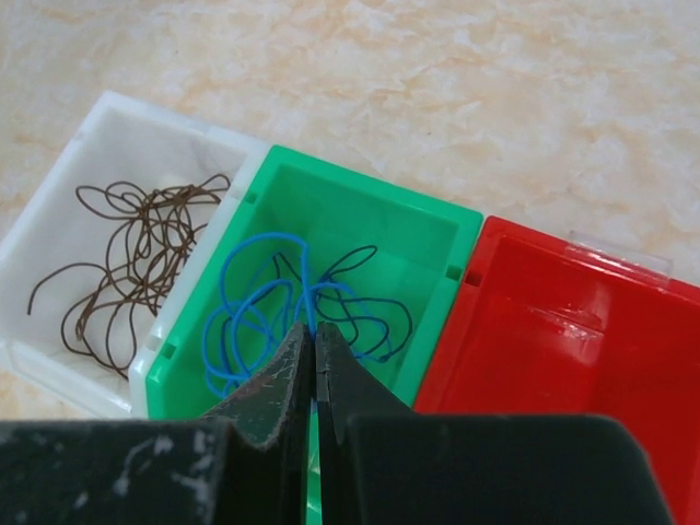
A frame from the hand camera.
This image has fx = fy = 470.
[request] Please tell me the depth of the point at (171, 137) as seen from the camera. Answer in centimeters. Answer in JSON.
[reply] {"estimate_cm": 28.4}
[request] How much more distant from the viewpoint is the point at (359, 238) than the point at (633, 288), in centimeters? Answer in JSON.
[reply] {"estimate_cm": 8.6}
[request] Need to know if the point at (259, 325) is further from the camera than the point at (665, 56). Answer in JSON.
[reply] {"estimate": false}
